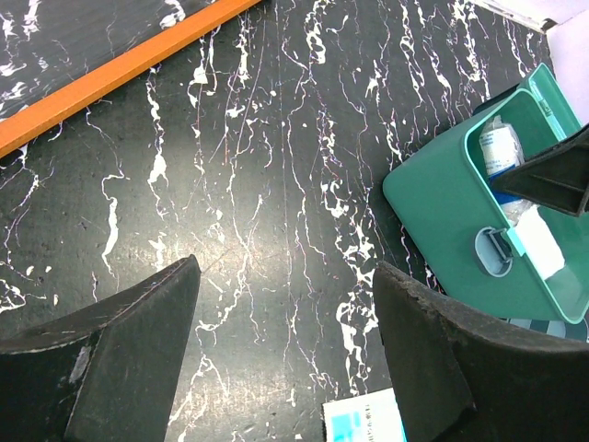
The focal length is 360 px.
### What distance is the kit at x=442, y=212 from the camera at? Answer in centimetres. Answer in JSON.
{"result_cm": 37.3}

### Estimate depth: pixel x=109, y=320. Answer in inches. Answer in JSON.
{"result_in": 3.2}

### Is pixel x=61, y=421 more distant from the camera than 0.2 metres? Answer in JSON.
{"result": false}

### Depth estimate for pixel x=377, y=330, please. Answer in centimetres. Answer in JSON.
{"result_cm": 38.9}

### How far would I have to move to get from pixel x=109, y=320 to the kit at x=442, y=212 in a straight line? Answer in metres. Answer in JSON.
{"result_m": 0.355}

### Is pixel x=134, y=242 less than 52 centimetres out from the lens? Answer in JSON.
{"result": true}

